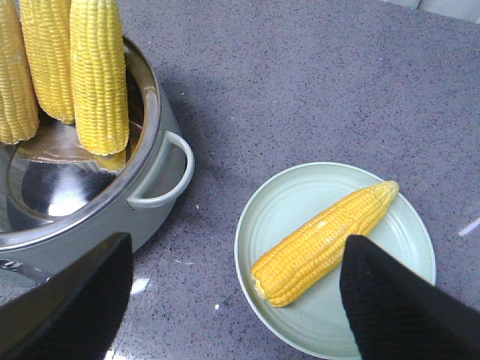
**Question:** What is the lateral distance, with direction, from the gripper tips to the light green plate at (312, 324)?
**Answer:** right by 2.8 in

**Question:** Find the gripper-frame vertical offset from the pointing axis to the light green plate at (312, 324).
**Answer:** down by 7.8 in

